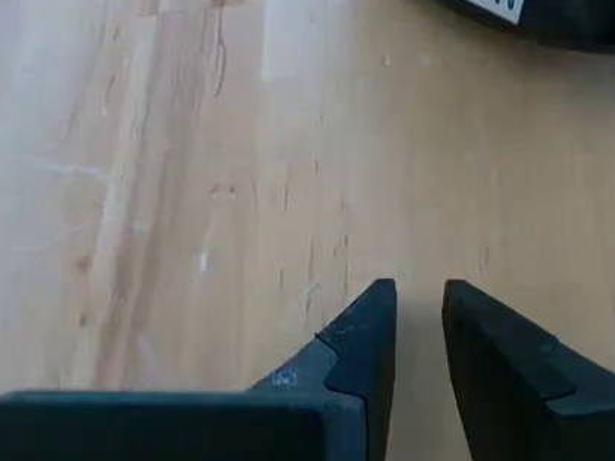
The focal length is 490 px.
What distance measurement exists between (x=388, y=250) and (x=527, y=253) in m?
0.033

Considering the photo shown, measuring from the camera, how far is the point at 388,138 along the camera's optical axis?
12.9cm

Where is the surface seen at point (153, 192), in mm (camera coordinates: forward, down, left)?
(141, -11, 42)

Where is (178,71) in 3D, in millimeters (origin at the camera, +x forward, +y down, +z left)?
(155, -49, 39)

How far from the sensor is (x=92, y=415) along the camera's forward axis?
0.123ft

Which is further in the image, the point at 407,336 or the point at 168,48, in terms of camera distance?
the point at 168,48

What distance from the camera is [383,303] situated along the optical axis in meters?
0.091

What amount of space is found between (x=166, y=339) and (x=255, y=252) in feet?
0.097

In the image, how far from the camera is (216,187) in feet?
0.447

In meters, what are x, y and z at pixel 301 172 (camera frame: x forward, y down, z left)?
(0.132, -0.016, 0.001)

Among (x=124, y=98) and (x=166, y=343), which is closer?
(x=166, y=343)

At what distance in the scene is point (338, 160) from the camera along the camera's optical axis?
0.130 m

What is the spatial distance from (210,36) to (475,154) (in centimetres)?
9.2

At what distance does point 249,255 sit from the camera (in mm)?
127

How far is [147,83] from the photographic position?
0.156m

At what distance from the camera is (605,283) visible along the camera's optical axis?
0.102 meters

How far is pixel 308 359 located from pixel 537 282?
0.212ft

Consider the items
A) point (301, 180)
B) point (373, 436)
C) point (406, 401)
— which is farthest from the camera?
point (301, 180)

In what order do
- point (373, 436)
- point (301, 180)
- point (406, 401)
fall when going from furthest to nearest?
point (301, 180) > point (406, 401) > point (373, 436)

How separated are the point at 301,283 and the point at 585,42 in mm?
88

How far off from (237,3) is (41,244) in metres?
0.093

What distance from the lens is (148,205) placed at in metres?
0.139
